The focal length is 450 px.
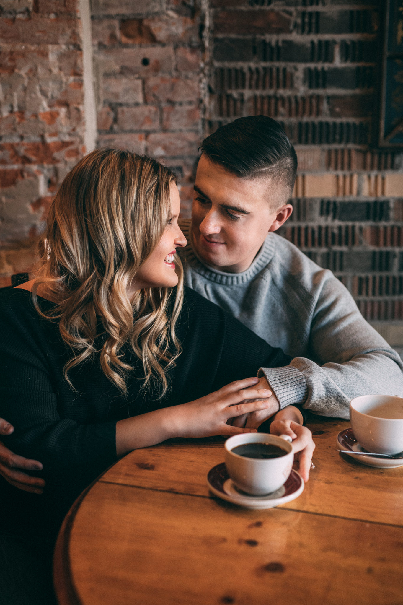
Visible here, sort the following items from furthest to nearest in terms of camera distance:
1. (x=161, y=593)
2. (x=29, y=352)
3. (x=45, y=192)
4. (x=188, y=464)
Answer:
(x=45, y=192), (x=29, y=352), (x=188, y=464), (x=161, y=593)

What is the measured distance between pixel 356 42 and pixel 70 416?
2.01m

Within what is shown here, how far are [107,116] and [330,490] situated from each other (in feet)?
5.87

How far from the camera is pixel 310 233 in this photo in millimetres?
2203

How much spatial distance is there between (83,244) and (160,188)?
0.80 ft

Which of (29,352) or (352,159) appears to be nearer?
(29,352)

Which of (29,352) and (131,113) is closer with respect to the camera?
(29,352)

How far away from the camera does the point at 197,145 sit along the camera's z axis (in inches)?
80.2

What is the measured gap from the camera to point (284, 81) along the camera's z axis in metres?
2.07

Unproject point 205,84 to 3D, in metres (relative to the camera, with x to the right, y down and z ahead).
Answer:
(0.02, -1.00, 2.05)

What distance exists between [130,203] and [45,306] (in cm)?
33

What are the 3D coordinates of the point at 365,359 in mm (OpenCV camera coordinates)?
(437, 152, 1195)

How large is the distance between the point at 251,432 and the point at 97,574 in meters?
0.46

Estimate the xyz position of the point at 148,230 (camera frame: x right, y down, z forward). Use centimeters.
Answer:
(-13, -18, 114)

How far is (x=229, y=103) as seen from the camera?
82.6 inches

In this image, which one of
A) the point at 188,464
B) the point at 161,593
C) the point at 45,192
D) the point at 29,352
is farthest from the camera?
the point at 45,192

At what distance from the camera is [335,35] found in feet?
6.67

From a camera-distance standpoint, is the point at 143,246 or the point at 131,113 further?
the point at 131,113

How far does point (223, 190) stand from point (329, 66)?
1144mm

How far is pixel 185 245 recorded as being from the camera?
4.11ft

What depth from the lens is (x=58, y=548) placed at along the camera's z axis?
0.65m

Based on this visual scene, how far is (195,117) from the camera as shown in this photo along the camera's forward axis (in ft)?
6.53

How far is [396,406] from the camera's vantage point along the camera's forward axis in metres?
0.90
